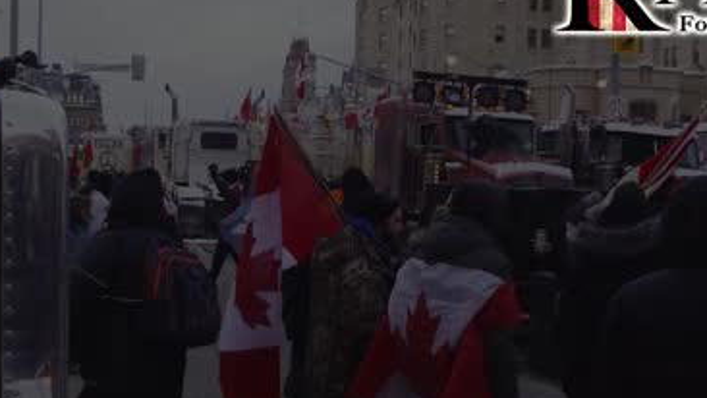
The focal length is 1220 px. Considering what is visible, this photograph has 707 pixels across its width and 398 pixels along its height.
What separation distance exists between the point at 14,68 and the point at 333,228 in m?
2.37

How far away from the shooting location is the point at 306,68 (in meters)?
39.3

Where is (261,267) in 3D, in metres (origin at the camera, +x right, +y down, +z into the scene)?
(-0.51, 0.38, 6.80)

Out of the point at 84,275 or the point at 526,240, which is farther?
the point at 526,240

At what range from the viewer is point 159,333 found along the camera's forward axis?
590cm

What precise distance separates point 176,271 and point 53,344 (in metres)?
2.60

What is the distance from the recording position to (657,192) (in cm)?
1106

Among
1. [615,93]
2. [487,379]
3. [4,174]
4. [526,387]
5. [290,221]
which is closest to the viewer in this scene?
[4,174]

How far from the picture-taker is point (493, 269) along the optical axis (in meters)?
5.47

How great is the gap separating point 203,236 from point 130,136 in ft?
50.5

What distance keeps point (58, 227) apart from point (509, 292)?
2.49 m

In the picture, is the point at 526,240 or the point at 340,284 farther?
the point at 526,240

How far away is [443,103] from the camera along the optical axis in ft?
67.5

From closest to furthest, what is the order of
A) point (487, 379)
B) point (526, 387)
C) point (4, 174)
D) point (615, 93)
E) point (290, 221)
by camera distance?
point (4, 174)
point (487, 379)
point (290, 221)
point (526, 387)
point (615, 93)

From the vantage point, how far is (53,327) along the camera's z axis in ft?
11.2

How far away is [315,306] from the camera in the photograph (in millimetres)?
6040

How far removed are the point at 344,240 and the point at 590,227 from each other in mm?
3046

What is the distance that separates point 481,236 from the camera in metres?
5.54

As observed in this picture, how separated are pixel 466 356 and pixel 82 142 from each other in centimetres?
3991

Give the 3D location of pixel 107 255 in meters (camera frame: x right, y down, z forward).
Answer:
(-1.22, 0.28, 6.00)

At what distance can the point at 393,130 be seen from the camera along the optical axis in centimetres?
2179

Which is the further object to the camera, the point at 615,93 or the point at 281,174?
the point at 615,93

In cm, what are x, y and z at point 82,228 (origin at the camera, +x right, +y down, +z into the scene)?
(-266, 29, 1188)
